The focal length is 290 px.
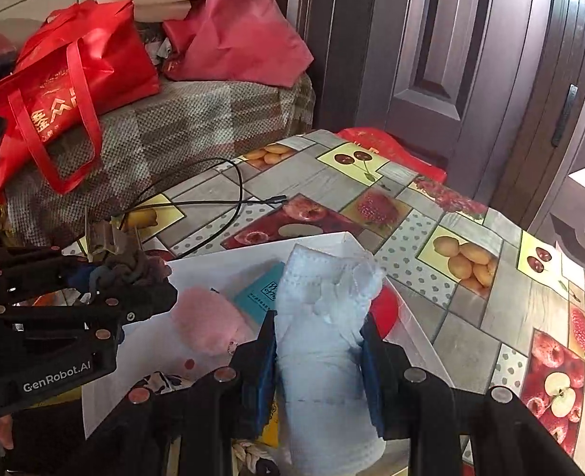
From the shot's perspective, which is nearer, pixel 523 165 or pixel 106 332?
pixel 106 332

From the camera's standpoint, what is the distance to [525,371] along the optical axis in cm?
23.9

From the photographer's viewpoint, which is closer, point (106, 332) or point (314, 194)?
point (106, 332)

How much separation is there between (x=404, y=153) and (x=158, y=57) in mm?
714

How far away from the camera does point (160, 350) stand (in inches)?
10.08

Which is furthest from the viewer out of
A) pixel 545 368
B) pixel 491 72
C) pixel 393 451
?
pixel 491 72

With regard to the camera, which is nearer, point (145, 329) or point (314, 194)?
point (145, 329)

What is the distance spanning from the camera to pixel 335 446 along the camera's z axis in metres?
0.073

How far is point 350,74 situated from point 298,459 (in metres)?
0.887

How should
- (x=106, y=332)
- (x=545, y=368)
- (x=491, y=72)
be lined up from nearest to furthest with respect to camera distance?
(x=106, y=332), (x=545, y=368), (x=491, y=72)

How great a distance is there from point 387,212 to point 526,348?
29.4cm

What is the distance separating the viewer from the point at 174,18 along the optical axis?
48.8 centimetres

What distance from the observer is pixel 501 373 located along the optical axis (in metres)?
0.244

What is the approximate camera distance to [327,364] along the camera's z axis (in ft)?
0.290

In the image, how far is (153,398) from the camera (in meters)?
0.070

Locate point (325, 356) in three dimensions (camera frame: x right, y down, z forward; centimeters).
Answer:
(1.0, 3.9, 9.0)

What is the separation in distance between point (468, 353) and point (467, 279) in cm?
12.1

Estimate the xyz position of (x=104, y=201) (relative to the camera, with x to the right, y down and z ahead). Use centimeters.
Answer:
(-36.6, -7.2, 48.2)

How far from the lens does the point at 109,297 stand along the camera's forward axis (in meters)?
0.129

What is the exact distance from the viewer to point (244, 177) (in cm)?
49.2

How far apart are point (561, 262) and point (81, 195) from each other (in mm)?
903

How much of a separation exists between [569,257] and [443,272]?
579 mm

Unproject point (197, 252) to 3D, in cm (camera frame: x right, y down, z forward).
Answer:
(-12.1, 1.7, 36.2)
